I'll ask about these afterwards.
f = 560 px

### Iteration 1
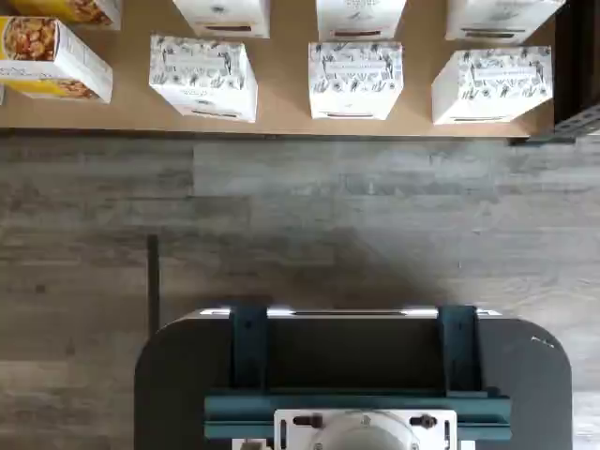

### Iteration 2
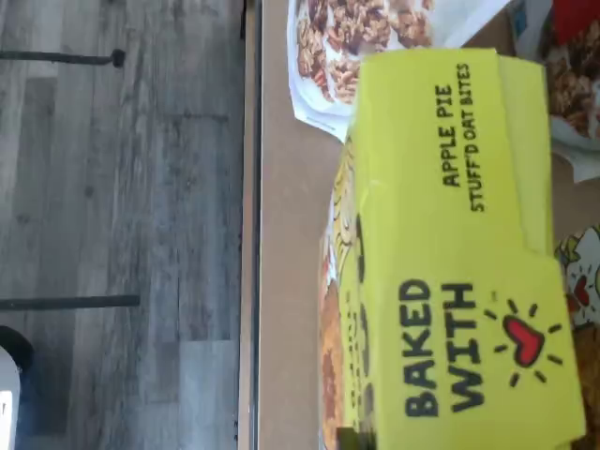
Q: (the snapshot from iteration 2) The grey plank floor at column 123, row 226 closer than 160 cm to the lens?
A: yes
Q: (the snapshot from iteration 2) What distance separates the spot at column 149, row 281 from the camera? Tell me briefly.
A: Maybe 98.8 cm.
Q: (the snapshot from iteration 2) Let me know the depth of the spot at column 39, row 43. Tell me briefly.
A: I'd estimate 108.2 cm.
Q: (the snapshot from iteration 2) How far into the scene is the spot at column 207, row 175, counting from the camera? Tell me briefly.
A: I'd say 105.4 cm.
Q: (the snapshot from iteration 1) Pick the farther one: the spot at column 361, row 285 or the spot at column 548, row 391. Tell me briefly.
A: The spot at column 361, row 285 sits farther back.
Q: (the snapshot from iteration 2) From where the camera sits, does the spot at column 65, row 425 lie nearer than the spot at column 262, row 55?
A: no
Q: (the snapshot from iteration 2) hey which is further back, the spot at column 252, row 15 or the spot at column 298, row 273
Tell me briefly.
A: the spot at column 252, row 15
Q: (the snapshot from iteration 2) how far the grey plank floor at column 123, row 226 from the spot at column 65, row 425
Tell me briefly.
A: Around 33.9 cm, point to point.
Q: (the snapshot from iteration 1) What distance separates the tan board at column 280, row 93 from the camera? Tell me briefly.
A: The camera is 93.3 cm from the tan board at column 280, row 93.
